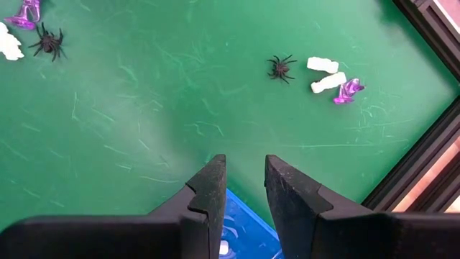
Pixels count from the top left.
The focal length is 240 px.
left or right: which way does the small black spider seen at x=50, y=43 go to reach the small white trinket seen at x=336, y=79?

right

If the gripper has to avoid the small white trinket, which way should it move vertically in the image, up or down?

down

